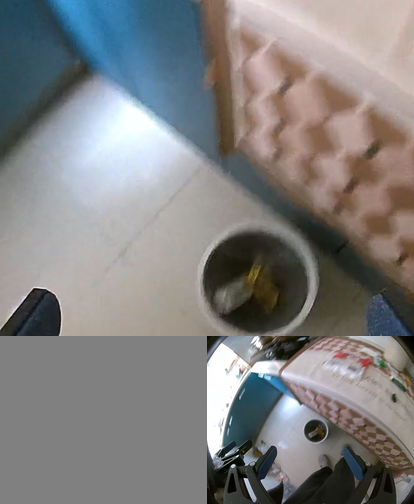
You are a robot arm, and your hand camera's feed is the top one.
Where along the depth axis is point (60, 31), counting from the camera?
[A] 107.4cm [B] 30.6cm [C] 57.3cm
[A] 107.4cm
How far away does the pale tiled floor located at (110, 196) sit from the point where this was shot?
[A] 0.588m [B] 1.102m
[B] 1.102m
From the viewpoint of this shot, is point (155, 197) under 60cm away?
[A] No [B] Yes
[A] No
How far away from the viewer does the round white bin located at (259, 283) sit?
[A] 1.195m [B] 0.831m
[B] 0.831m
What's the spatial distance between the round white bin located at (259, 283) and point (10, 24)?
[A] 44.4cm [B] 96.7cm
[B] 96.7cm
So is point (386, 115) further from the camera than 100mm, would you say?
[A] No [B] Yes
[B] Yes
